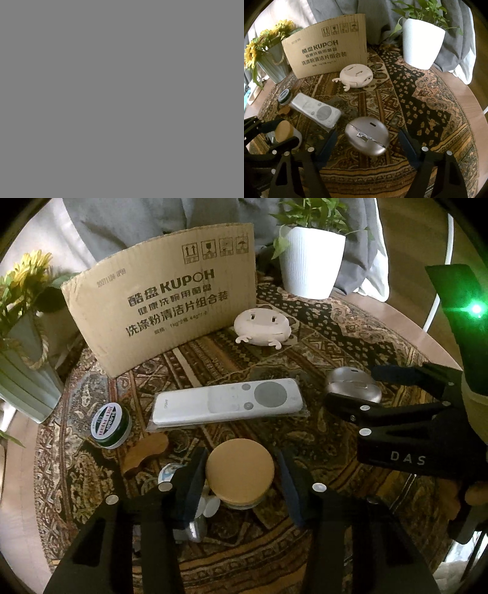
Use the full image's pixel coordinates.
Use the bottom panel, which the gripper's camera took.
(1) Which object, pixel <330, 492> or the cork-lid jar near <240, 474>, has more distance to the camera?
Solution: the cork-lid jar near <240, 474>
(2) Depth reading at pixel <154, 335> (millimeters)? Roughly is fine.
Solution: approx. 201 mm
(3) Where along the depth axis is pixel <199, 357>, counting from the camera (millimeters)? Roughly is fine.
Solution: approx. 220 mm
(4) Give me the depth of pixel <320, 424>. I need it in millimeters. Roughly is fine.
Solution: approx. 157 mm
